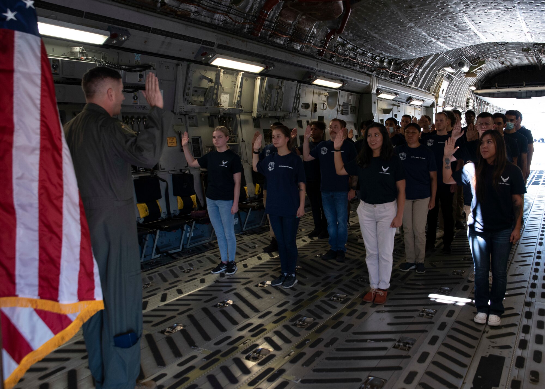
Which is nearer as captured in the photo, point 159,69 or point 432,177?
point 432,177

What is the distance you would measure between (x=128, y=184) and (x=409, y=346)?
2697 millimetres

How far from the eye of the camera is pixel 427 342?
11.6 feet

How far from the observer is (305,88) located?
10.3 meters

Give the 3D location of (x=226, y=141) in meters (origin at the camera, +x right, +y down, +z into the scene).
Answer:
(-0.62, -0.72, 5.38)

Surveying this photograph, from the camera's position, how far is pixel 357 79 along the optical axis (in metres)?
11.3

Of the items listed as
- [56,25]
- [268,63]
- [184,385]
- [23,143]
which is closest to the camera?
[23,143]

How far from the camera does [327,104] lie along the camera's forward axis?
11.5 metres

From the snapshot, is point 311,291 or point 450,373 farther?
point 311,291

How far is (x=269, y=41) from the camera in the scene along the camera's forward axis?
7961mm

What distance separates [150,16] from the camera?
574 cm

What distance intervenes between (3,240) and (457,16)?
26.6 feet

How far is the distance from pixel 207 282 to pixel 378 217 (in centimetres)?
243

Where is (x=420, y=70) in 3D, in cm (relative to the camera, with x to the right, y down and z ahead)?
(578, -486, 1553)

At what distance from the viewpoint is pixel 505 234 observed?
3590 millimetres

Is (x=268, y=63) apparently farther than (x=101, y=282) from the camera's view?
Yes

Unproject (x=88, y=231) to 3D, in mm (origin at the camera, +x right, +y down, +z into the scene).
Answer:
(-1038, 211, 2246)

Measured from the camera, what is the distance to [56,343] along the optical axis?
6.61 ft

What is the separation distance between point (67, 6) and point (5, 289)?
162 inches

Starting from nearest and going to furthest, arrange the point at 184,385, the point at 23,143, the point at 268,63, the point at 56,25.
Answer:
1. the point at 23,143
2. the point at 184,385
3. the point at 56,25
4. the point at 268,63

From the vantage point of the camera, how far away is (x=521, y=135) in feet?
21.1

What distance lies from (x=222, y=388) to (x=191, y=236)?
14.1ft

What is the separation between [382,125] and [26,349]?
372 cm
